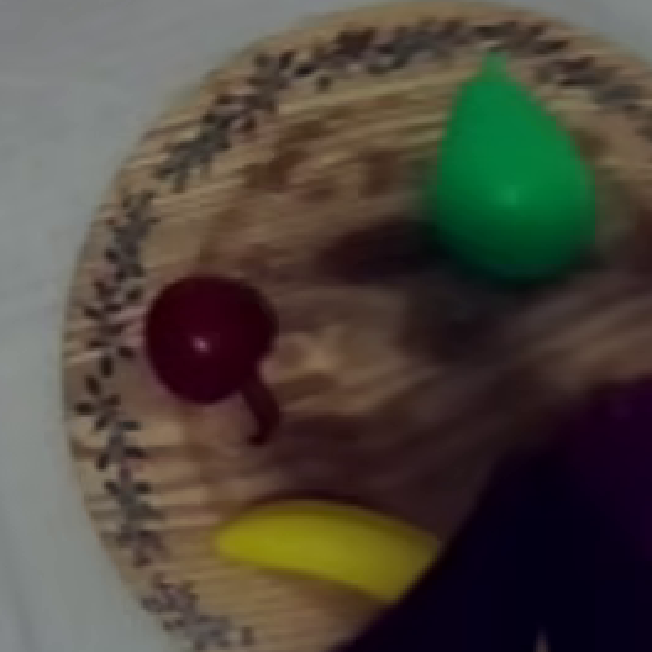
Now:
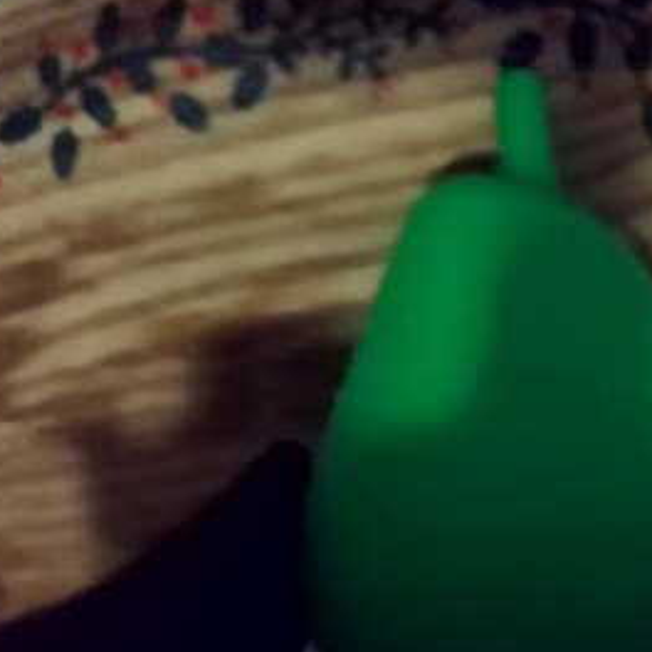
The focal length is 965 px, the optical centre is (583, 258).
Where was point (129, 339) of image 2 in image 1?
[345, 155]
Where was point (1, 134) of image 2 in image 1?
[295, 74]
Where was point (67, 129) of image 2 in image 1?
[325, 74]
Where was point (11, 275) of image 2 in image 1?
[296, 127]
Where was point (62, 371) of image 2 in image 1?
[313, 169]
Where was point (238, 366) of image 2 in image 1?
[388, 166]
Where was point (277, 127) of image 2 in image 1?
[409, 75]
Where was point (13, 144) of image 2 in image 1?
[301, 78]
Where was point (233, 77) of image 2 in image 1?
[392, 58]
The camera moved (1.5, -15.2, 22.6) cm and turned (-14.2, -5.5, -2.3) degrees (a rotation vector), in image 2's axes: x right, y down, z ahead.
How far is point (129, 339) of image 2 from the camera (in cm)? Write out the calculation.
Match in image 1: (345, 155)
Lens distortion: too large to triangulate
Depth by eye ≈ 14.1 cm
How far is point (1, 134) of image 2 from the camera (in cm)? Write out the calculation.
Match in image 1: (295, 74)
Lens distortion: too large to triangulate
Depth by eye ≈ 13.2 cm
